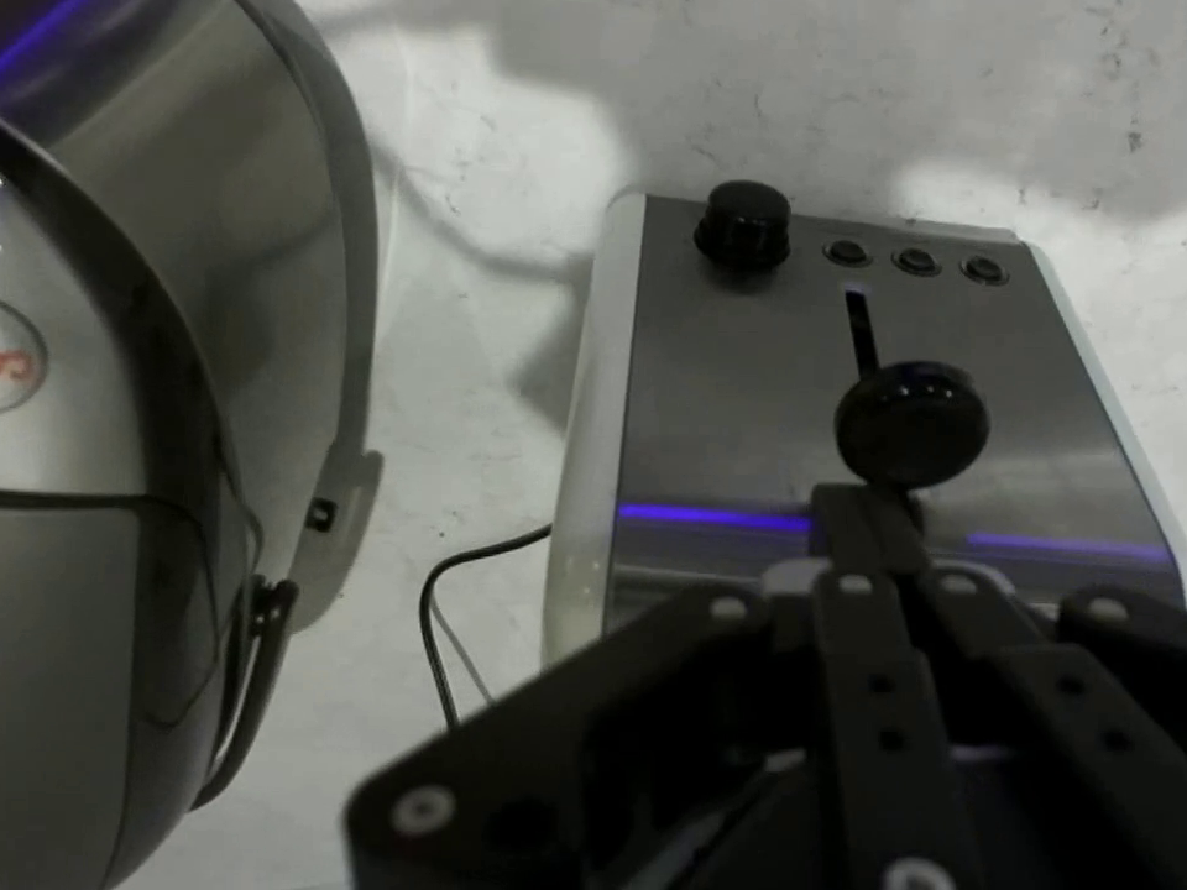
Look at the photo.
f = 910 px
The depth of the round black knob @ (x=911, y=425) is eight inches.
